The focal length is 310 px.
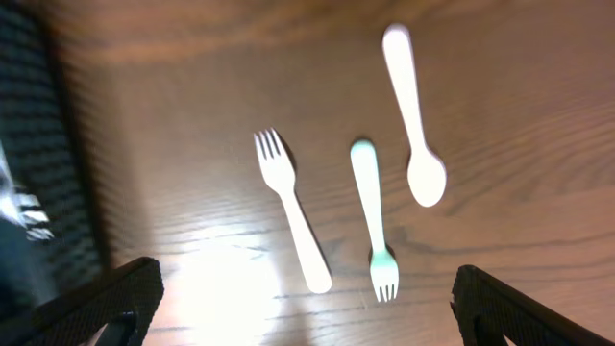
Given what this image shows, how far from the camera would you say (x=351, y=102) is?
0.271 meters

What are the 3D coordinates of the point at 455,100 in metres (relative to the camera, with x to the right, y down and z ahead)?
(0.134, -0.063, 0.275)

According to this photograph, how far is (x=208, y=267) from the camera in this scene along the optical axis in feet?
0.957

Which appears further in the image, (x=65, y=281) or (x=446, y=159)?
(x=446, y=159)

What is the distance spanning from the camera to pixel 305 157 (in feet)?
0.911

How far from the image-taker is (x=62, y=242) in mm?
228

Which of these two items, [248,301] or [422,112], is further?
[248,301]

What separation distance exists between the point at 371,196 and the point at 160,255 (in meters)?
0.202

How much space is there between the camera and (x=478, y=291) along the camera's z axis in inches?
3.22

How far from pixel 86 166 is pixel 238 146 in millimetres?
133

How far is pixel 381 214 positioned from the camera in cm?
29.0

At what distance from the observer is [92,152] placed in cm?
26.8

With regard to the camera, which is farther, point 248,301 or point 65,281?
point 248,301

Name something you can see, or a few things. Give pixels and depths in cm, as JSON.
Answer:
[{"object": "white fork", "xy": [289, 206], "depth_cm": 28.5}, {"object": "pale green fork", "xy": [374, 216], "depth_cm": 28.9}, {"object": "white spoon", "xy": [418, 115], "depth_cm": 27.5}]

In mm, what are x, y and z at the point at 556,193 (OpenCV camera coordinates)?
(241, 21, 295)

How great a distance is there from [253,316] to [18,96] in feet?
0.842

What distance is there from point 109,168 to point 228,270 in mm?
140

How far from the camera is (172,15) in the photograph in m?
0.252
